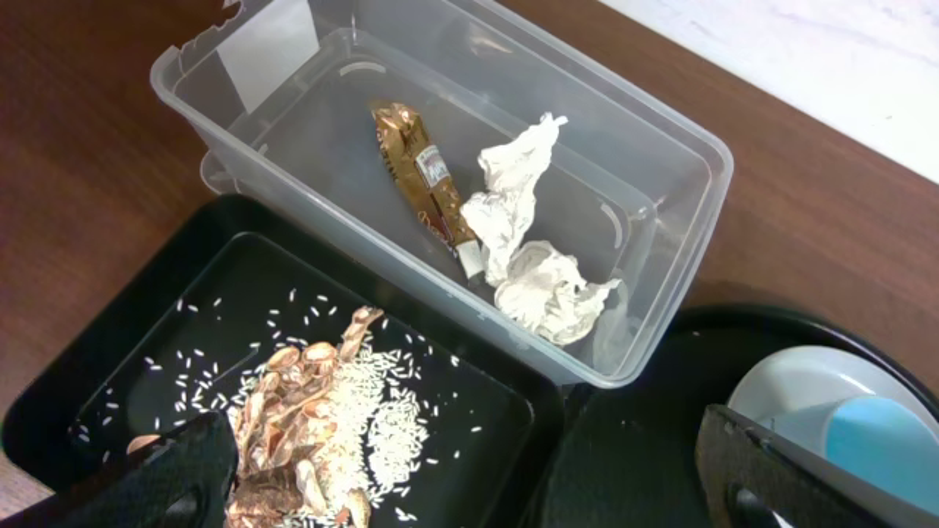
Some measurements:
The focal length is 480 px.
Query: Determine if the black tray @ (239,258) is positioned left of the end effector. Answer yes or no.
Result: yes
Query: Along the direction of approach, how far does the black tray @ (239,258) lie ahead of the tips in mm?
Result: about 231 millimetres
